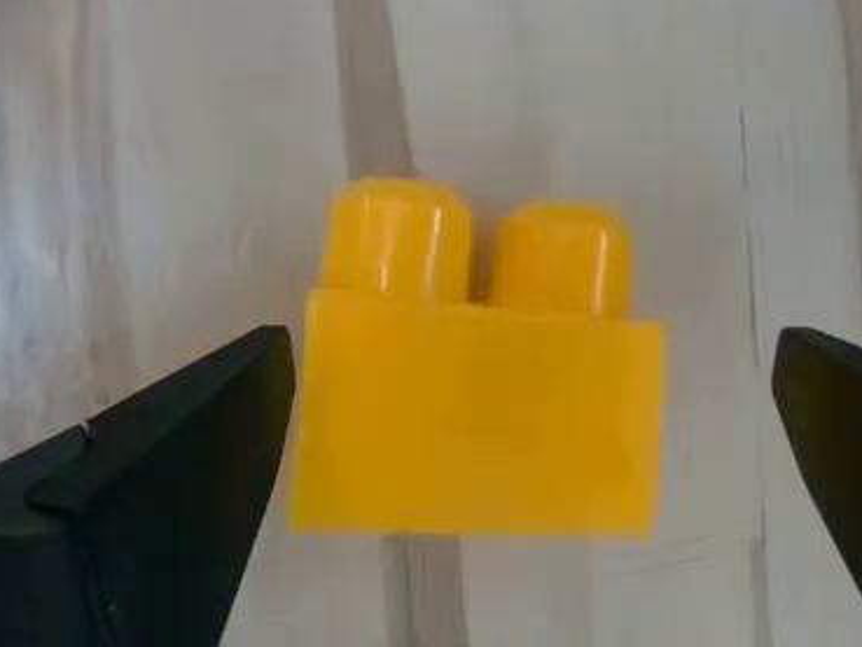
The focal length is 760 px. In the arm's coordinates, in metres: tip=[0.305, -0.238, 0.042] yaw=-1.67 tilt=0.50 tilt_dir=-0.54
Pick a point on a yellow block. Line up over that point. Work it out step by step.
Yellow block: pixel (477, 374)
Where the gripper would land: (518, 359)
Gap right in the picture ≈ -0.007 m
Gap up in the picture ≈ -0.002 m
Picture right, in the arm's axes = (cos(yaw), sin(yaw)) = (cos(-1.67), sin(-1.67)) = (-0.099, -0.995)
Picture up, in the arm's axes = (-sin(yaw), cos(yaw)) = (0.995, -0.099)
Move = gap right × picture right + gap up × picture up = -0.007 × (-0.099, -0.995) + (-0.002) × (0.995, -0.099) = (-0.001, 0.007) m
Target = tip + move = (0.305, -0.238) + (-0.001, 0.007) = (0.304, -0.231) m
Distance to move = √((-0.001)² + 0.007²) = 0.007 m
Already lined up (within 0.02 m)? 0.007 < 0.02, so yes
